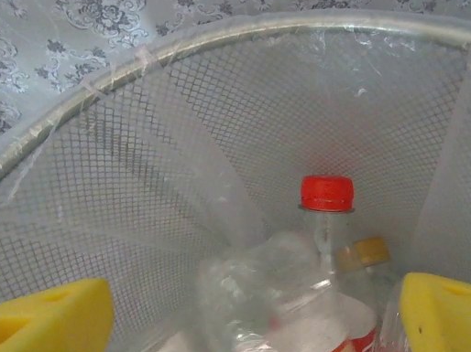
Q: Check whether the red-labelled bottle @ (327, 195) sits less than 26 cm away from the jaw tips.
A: yes
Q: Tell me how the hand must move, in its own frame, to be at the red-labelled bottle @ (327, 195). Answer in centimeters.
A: right 4.1 cm, then down 3.0 cm, then forward 10.0 cm
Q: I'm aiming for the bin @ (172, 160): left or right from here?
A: left
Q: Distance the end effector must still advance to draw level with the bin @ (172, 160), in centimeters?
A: about 9.8 cm
